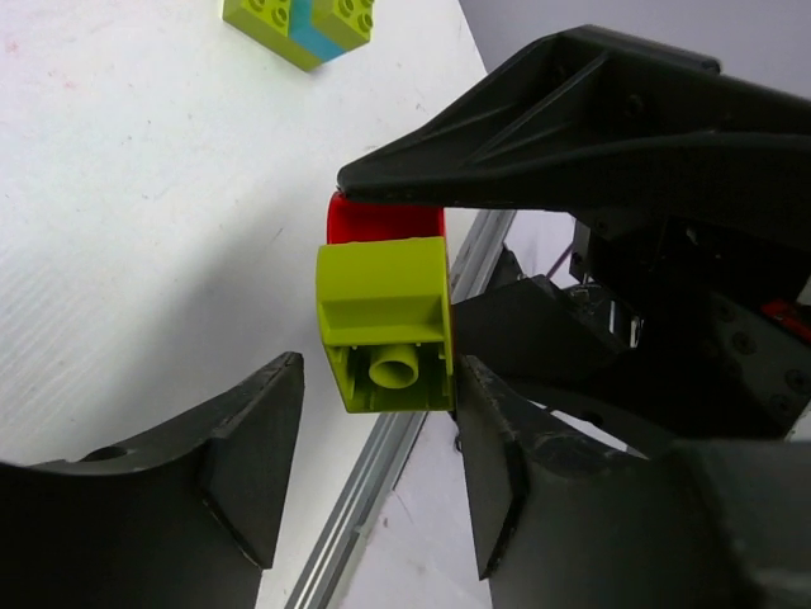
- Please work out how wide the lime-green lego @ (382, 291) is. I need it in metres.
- 0.032 m or so.
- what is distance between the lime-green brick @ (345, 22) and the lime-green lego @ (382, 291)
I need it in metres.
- The distance is about 0.228 m.
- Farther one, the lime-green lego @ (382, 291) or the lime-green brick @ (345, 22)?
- My answer is the lime-green brick.
